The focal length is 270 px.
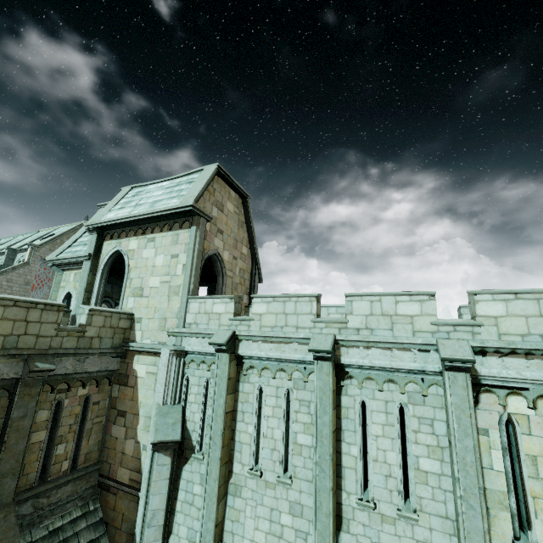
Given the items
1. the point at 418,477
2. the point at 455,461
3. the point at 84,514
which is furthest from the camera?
the point at 84,514

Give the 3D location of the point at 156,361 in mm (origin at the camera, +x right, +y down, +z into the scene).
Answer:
(-4512, 3513, 10656)

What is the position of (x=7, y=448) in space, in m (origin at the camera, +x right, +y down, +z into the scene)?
(-7.56, 5.06, 7.76)

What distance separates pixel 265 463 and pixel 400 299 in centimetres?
635

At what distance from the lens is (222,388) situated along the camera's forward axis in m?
8.83

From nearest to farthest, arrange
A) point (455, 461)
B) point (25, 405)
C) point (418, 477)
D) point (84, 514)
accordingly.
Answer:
point (455, 461)
point (418, 477)
point (25, 405)
point (84, 514)

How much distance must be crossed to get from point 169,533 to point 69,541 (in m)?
3.08

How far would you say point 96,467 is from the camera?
1005cm

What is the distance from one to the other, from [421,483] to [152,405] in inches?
350

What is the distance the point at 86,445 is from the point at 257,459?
6.51m

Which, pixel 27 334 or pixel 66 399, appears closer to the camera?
pixel 27 334

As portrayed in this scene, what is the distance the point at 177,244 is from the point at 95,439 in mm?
8066

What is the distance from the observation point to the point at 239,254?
1514 cm

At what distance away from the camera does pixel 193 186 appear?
12.2 meters

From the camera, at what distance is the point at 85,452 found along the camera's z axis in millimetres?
9914

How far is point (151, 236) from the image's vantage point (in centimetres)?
1255

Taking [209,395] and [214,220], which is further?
[214,220]

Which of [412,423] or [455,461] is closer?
[455,461]

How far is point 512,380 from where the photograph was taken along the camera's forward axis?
248 inches

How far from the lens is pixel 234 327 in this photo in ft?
31.4

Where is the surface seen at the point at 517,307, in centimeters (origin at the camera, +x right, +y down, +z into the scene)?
(594, 87, 655)

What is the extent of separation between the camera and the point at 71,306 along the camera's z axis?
44.8 ft

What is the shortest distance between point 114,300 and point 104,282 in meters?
4.64
